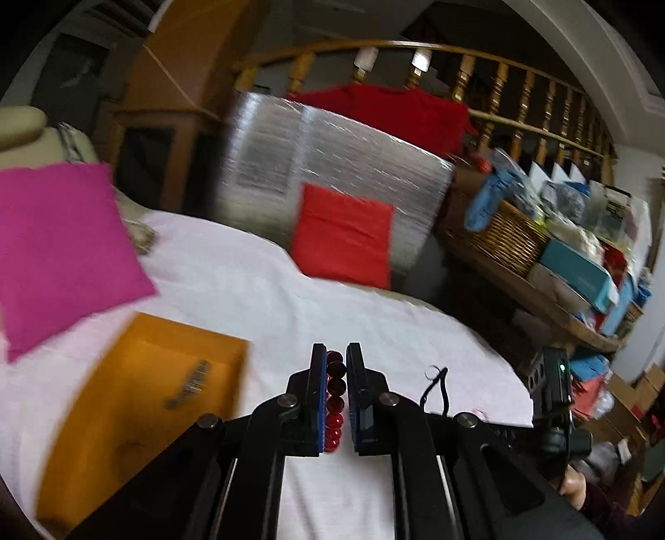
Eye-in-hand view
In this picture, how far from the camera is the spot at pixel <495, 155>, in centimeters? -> Maybe 67.0cm.
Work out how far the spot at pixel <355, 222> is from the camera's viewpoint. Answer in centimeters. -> About 98.3cm.
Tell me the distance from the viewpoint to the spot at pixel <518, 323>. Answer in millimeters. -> Somewhere near 853mm.
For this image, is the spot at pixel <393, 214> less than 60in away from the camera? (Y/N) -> Y.
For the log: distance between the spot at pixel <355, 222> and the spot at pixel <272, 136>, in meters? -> Just about 0.494m.
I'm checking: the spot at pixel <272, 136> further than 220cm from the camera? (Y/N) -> N.
